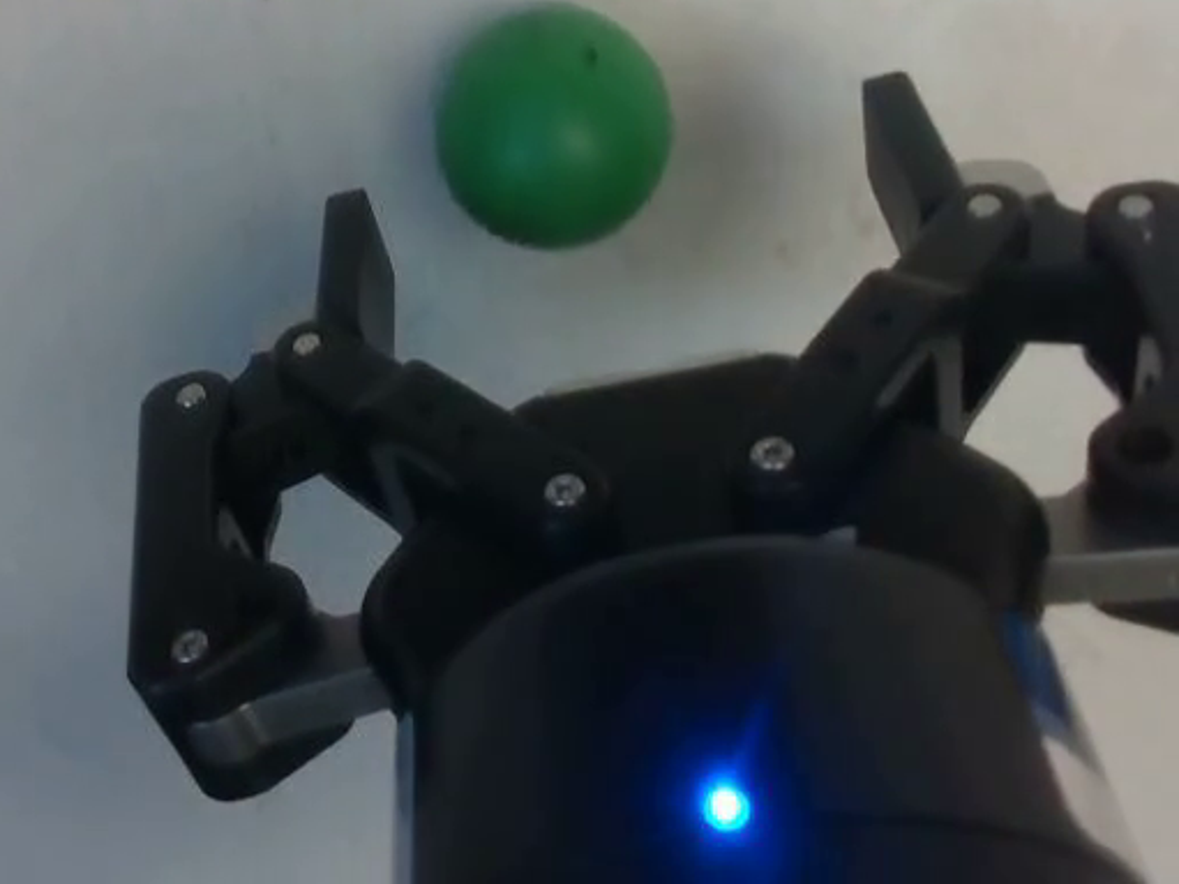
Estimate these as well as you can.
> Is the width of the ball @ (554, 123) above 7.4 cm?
No
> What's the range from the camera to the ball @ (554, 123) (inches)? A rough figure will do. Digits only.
9
